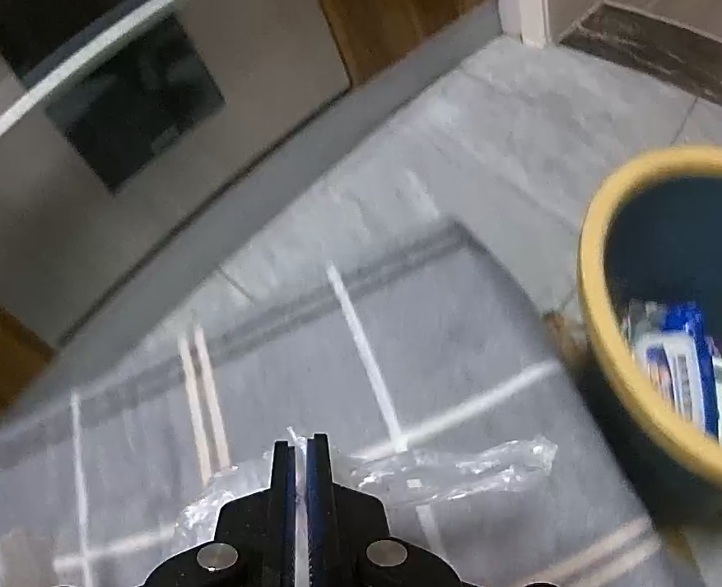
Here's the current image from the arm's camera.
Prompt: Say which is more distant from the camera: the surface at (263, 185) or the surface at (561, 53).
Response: the surface at (561, 53)

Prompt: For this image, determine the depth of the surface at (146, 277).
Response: 0.668 m

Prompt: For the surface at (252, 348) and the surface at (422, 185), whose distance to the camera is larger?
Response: the surface at (422, 185)

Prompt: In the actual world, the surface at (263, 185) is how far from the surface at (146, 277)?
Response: 0.219 m

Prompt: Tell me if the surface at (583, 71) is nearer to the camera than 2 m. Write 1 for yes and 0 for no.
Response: 1

